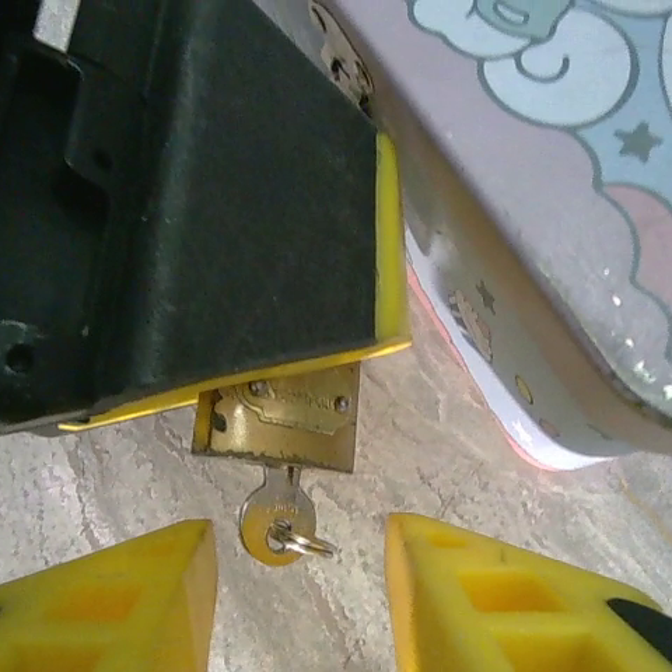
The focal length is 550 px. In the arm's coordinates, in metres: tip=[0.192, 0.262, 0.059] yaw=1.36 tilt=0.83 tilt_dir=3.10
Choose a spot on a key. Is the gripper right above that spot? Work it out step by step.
Key: pixel (276, 524)
Spot straight below the gripper: (302, 543)
Offset right in the picture ~ -0.002 m
Offset up in the picture ~ 0.003 m
Picture right, in the arm's axes = (cos(yaw), sin(yaw)) = (cos(1.36), sin(1.36)) = (0.209, 0.978)
Picture up, in the arm's axes = (-sin(yaw), cos(yaw)) = (-0.978, 0.209)
Move = offset right * picture right + offset up * picture up = -0.002 * (0.209, 0.978) + 0.003 * (-0.978, 0.209) = (-0.003, -0.001) m
Target = tip + move = (0.192, 0.262) + (-0.003, -0.001) = (0.189, 0.261) m
Length of the move = sqrt((-0.003)**2 + (-0.001)**2) = 0.003 m
Lined up (within 0.02 m)? 0.003 < 0.02, so yes
